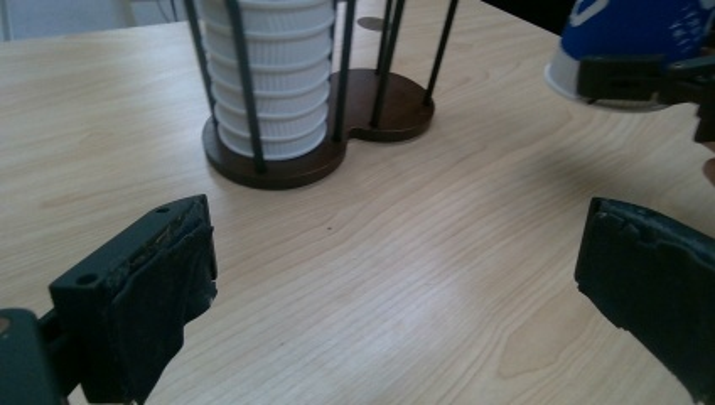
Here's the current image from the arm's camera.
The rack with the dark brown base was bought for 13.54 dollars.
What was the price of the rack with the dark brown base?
13.54 dollars
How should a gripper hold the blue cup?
Gently, to avoid crushing it
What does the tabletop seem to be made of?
Light wood or wood laminate
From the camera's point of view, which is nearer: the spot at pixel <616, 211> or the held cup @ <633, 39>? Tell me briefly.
Looks like the spot at pixel <616, 211>.
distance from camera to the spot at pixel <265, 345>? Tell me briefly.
Around 0.18 m.
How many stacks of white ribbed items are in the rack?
One
